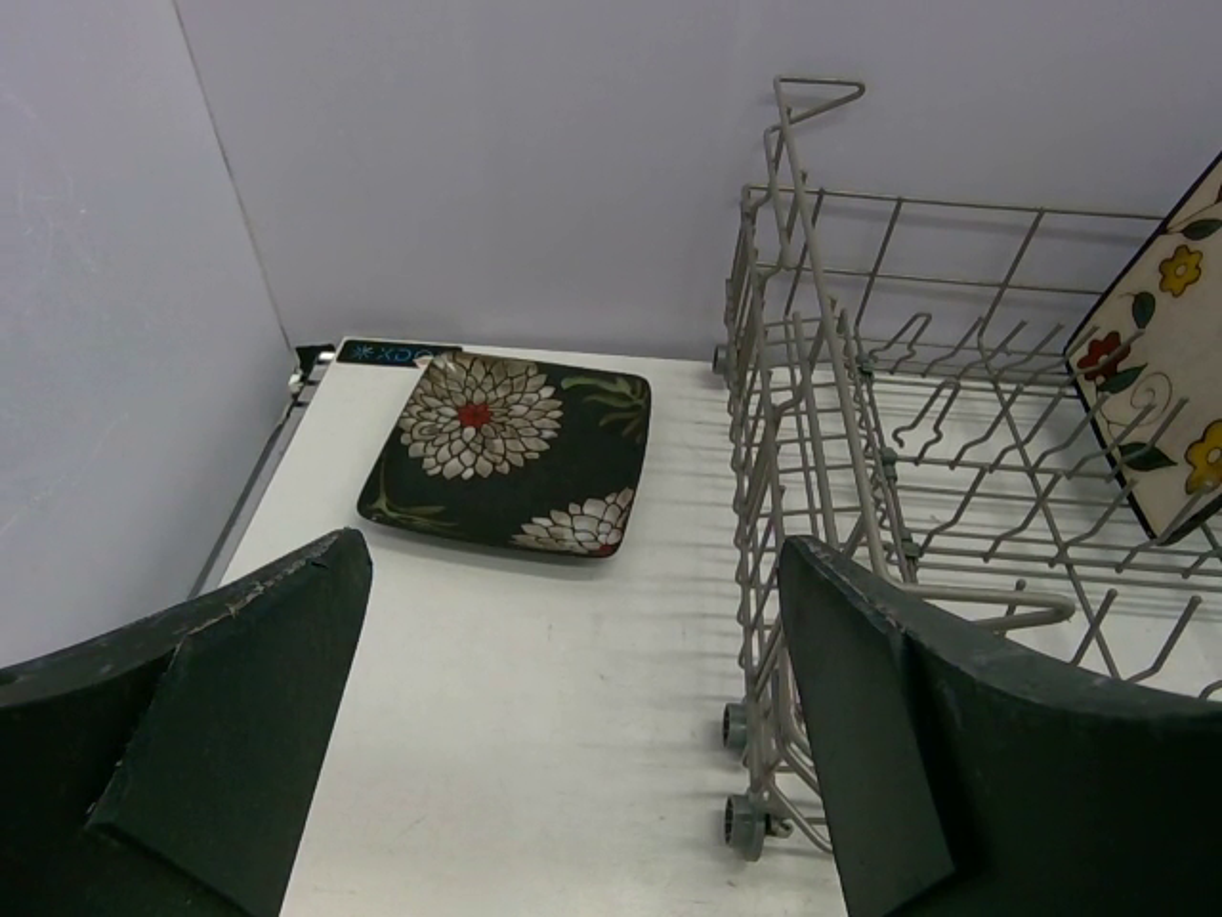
Q1. Depth estimate for the black floral square plate at x=510, y=453, please.
[a] 23.1 inches
[b] 11.8 inches
[c] 45.0 inches
A1. a

Q2. Width of the black floral square plate at x=510, y=453 please.
[a] 1.8 inches
[b] 7.7 inches
[c] 3.7 inches
[d] 0.9 inches
A2. b

Q3. Give me the range from the camera to the cream floral square plate at x=1142, y=354.
[a] 11.5 inches
[b] 21.4 inches
[c] 6.2 inches
A3. b

